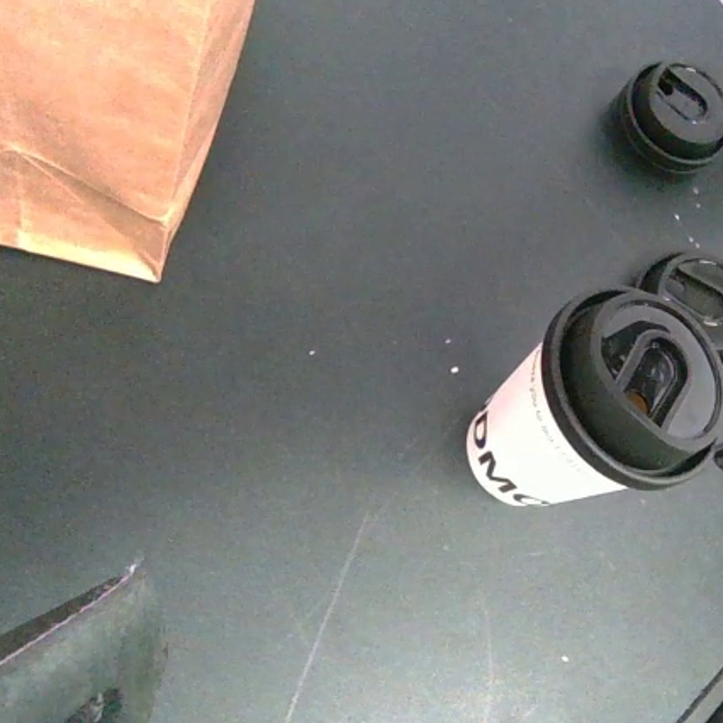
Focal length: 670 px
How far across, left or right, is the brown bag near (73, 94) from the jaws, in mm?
133 millimeters left
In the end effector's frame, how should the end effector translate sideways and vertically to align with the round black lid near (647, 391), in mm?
72 millimeters right and 46 millimeters down
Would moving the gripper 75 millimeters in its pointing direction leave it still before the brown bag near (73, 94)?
Yes
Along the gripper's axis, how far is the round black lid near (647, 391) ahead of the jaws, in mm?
About 171 millimeters
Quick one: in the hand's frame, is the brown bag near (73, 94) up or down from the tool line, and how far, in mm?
65 millimeters up
